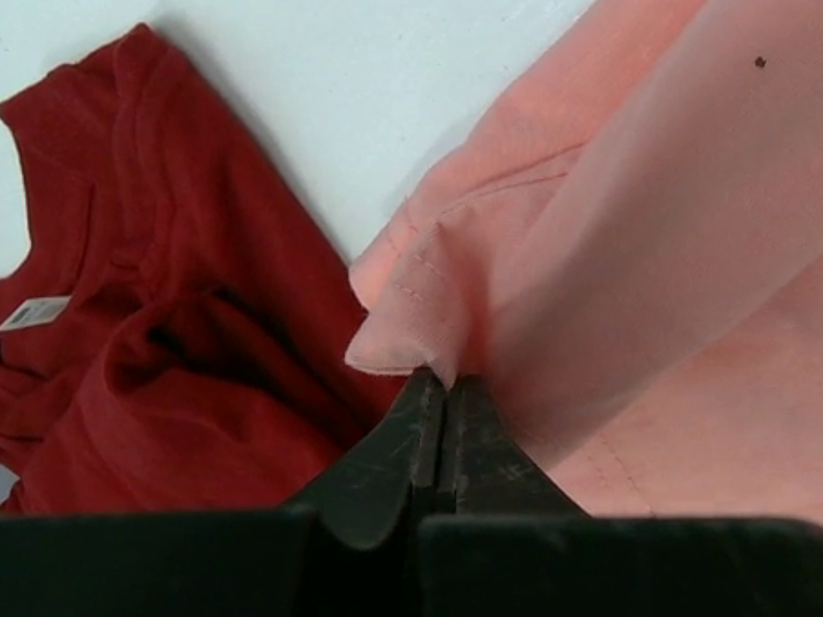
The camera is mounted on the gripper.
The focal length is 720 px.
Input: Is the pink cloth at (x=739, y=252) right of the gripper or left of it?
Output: Right
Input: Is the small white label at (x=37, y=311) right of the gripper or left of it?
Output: Left
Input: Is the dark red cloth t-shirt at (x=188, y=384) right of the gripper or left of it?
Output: Left
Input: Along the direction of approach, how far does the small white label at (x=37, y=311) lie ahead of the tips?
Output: About 8.1 centimeters
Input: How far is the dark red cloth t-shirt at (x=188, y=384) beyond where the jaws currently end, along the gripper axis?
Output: About 2.0 centimeters
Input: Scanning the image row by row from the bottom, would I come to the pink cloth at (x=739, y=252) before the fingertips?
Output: No
